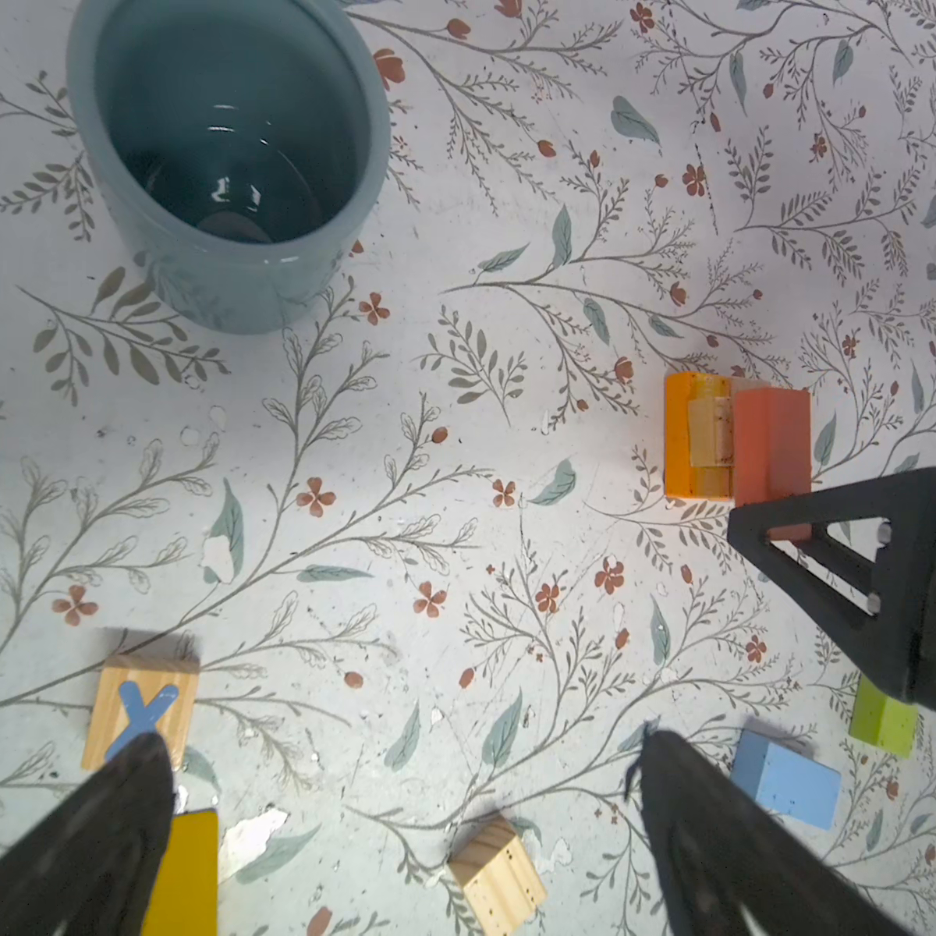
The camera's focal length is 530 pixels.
Prompt: If this photo were flipped left-to-right, would the teal cup be to the right or left of the plain natural wood block at (494,872)?
Response: right

Prompt: Someone meant to say 'the right one' of the teal cup and the orange block at (771,411), as the camera sees them, but said 'the left one' by mistake. Which did they intend, the orange block at (771,411) or the teal cup?
Response: the orange block

Prompt: With col = 1 - int(2 * x / width), which index would the yellow block at (183,902) get, column 0 or column 1?
Response: column 1

Prompt: In this photo, which edge of the plain natural wood block at (494,872) faces toward the yellow block at (183,902): right or left?
Response: left

